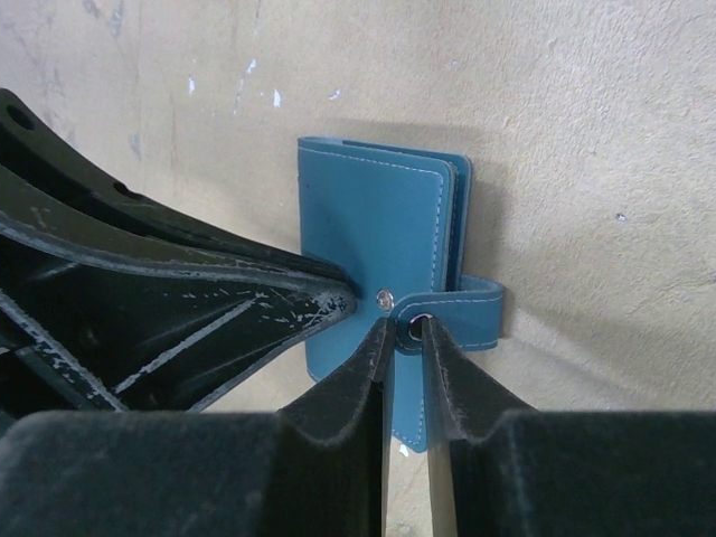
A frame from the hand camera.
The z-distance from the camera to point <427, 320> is 137 millimeters.
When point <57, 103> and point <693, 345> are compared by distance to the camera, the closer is point <693, 345>.
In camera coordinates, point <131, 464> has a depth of 34 millimeters.
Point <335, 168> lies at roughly 178 millimeters from the camera.
